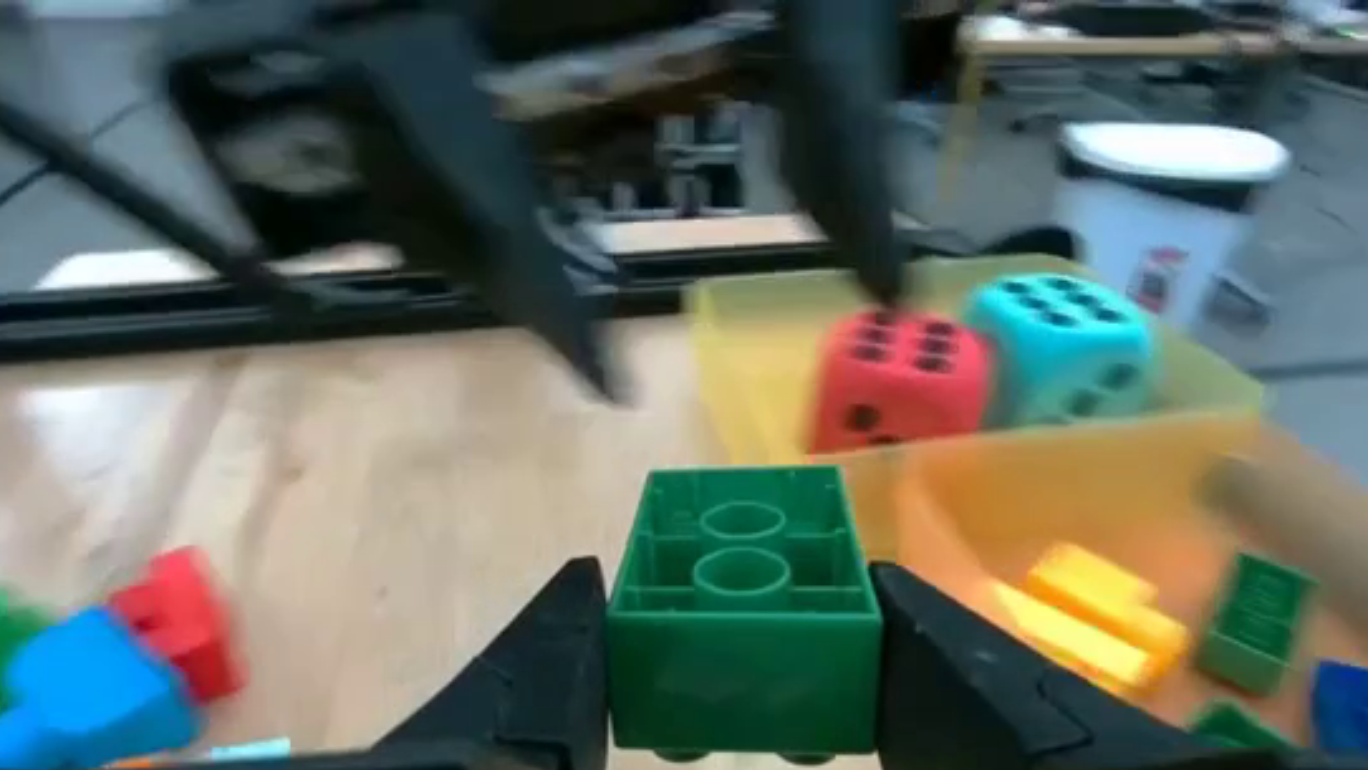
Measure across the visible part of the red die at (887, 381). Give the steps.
Actual size ~ 8.0 cm
Edge pixels: (821, 381), (993, 381)
Size in pixels = 993 - 821 = 172 px
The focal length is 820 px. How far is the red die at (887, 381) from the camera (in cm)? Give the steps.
Distance = focal length * actual size / size in pixels = 820 * 8.0 / 172 = 38.1 cm
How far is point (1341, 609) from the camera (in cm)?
35.4
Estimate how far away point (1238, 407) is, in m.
0.380
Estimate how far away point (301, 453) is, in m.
0.460
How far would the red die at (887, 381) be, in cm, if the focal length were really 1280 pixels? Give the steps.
Distance = focal length * actual size / size in pixels = 1280 * 8.0 / 172 = 59.5 cm
